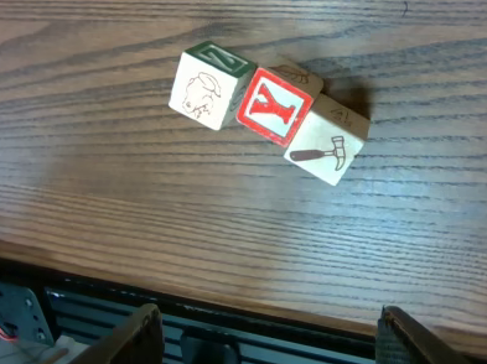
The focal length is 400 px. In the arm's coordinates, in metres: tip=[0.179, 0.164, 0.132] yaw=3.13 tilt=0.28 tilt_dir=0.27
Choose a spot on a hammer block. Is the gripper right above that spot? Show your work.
Hammer block: pixel (330, 138)
Where the gripper would land: (332, 143)
Offset right in the image ≈ -0.001 m
Offset up in the image ≈ 0.002 m
Image right, in the arm's axes = (cos(yaw), sin(yaw)) = (cos(3.13), sin(3.13)) = (-1.000, 0.012)
Image up, in the arm's axes = (-sin(yaw), cos(yaw)) = (-0.012, -1.000)
Move = offset right * image right + offset up * image up = -0.001 * (-1.000, 0.012) + 0.002 * (-0.012, -1.000) = (0.001, -0.002) m
Goal = tip + move = (0.179, 0.164) + (0.001, -0.002) = (0.180, 0.162) m
Length of the move = sqrt(0.001^2 + (-0.002)^2) = 0.002 m
Lined up (within 0.02 m)? 0.002 < 0.02, so yes
